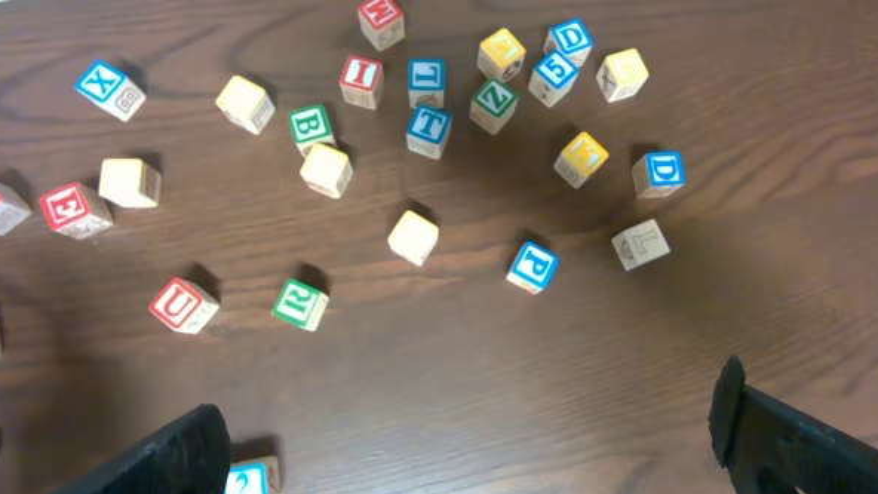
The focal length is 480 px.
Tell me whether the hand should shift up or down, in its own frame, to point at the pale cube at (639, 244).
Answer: Down
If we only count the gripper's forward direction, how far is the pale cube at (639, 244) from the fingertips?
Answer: Approximately 292 millimeters
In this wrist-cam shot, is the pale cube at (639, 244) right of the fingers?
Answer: Yes
